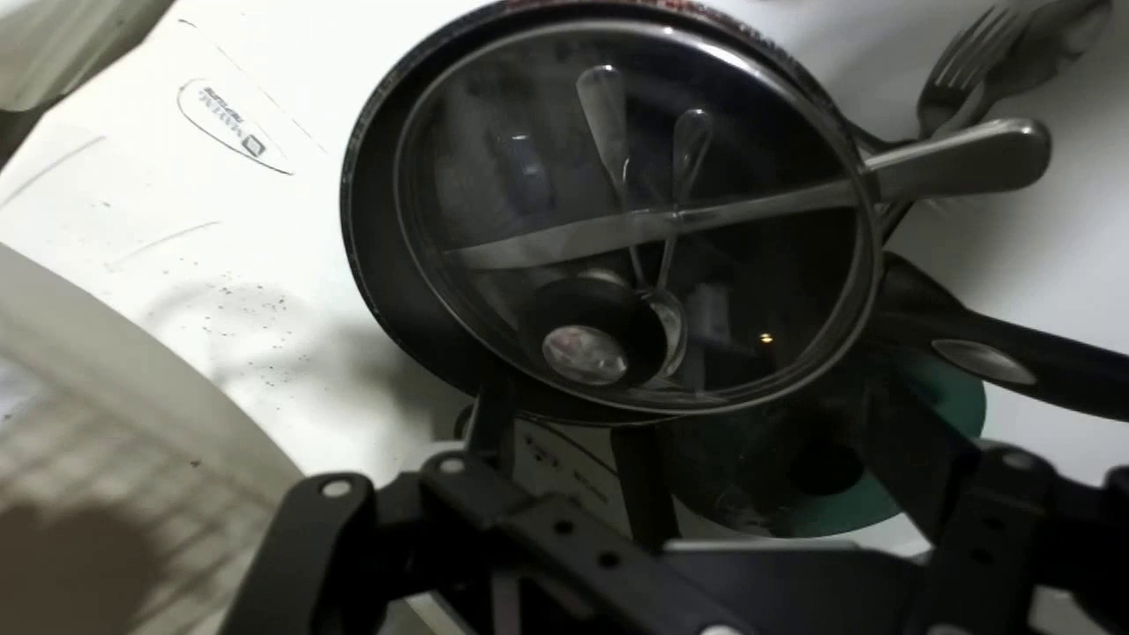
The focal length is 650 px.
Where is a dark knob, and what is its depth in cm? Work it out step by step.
Position in the image: (587, 349)
Edges: (519, 332), (665, 332)
Size in pixels = 665 − 519 = 146 px
True size ≈ 4.9 cm
Distance = focal length × true size / size in pixels = 650 × 4.9 / 146 = 21.8 cm
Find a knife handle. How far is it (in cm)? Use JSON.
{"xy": [962, 168], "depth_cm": 19.7}
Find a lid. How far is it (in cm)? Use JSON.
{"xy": [785, 292], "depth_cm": 25.2}
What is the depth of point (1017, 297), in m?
0.412
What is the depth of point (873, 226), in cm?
21.1
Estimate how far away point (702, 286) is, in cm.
26.7
